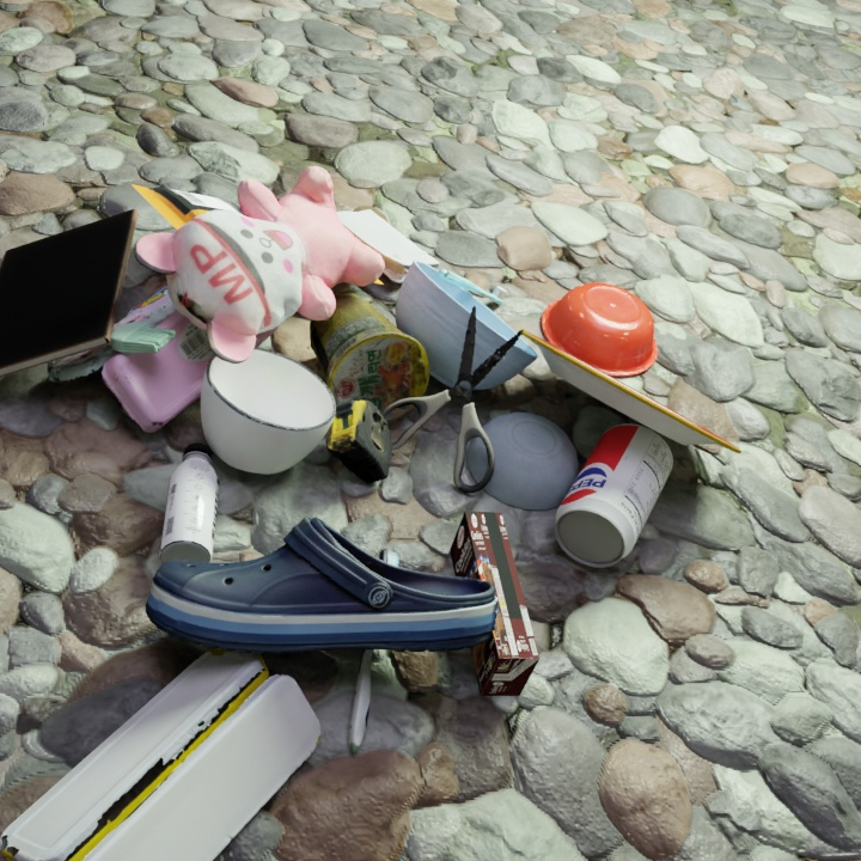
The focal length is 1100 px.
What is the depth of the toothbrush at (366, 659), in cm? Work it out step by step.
Opposite edges: (391, 551), (353, 753)
Real span parallel to the image plane ≈ 15.7 cm
Apparent span = sqrt((391 - 353)^2 + (753 - 551)^2) = 206 px
Depth = focal length * real span / apparent span = 1100 * 15.7 / 206 = 83.8 cm
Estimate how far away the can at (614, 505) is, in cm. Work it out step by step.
Opposite edges: (646, 427), (578, 563)
Real span parallel to the image plane ≈ 13.4 cm
Apparent span = sqrt((646 - 578)^2 + (563 - 427)^2) = 152 px
Depth = focal length * real span / apparent span = 1100 * 13.4 / 152 = 97.0 cm
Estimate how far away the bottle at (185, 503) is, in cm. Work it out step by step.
Opposite edges: (195, 444), (185, 561)
Real span parallel to the image plane ≈ 9.5 cm
Apparent span = sqrt((195 - 185)^2 + (561 - 444)^2) = 117 px
Depth = focal length * real span / apparent span = 1100 * 9.5 / 117 = 89.3 cm
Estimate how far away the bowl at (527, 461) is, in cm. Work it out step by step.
Opposite edges: (463, 466), (579, 465)
Real span parallel to the image plane ≈ 10.6 cm
Apparent span = sqrt((579 - 463)^2 + (466 - 465)^2) = 116 px
Depth = focal length * real span / apparent span = 1100 * 10.6 / 116 = 100.5 cm
